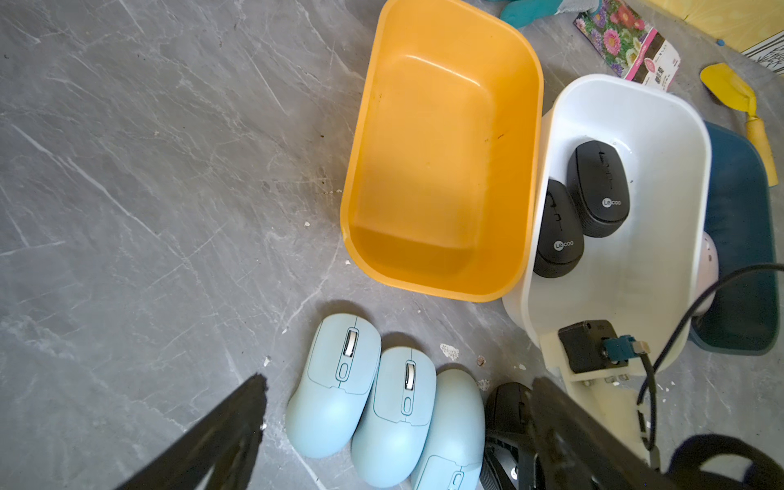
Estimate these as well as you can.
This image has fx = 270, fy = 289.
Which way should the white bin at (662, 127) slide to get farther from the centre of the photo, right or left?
right
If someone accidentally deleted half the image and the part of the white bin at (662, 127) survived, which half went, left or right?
left
